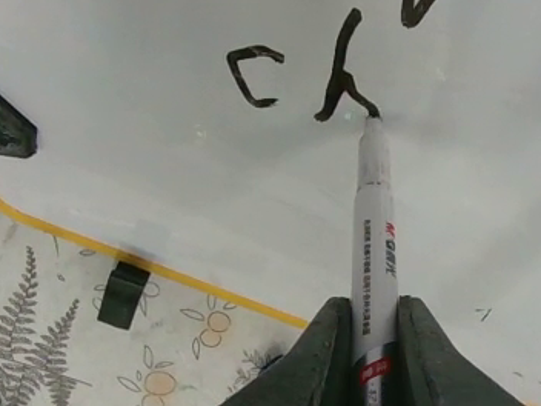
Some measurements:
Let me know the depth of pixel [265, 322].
295 millimeters.
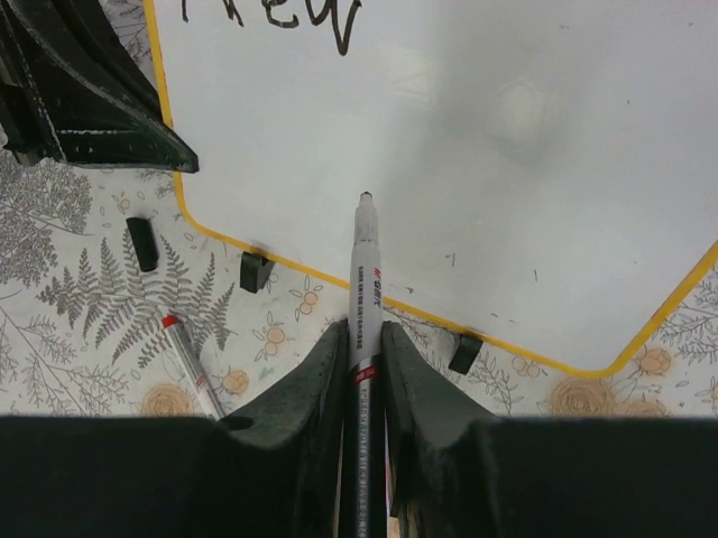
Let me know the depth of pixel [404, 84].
222 millimeters.
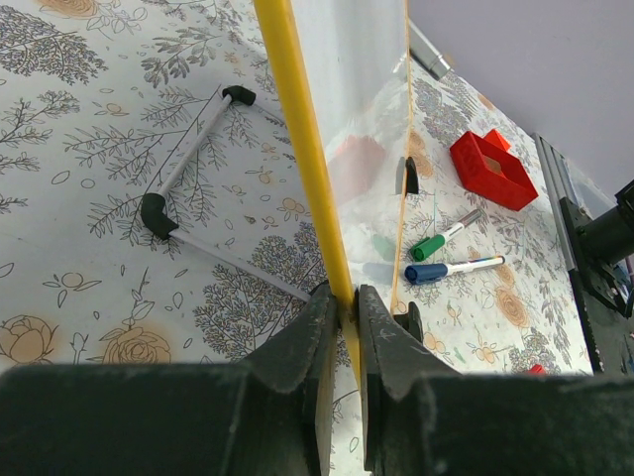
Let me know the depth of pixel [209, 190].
260 millimeters.
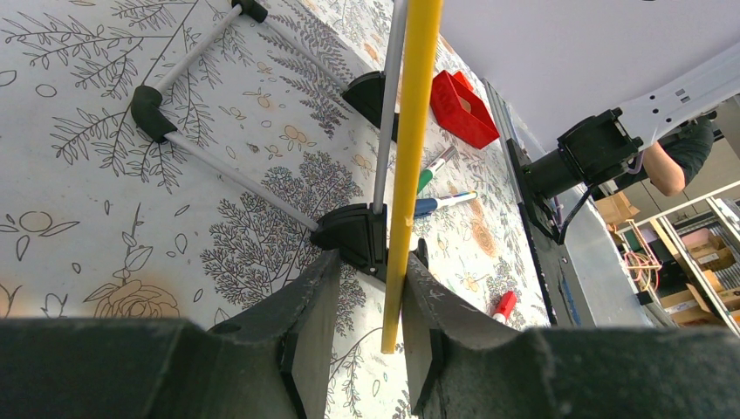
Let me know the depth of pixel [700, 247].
3353 millimeters.
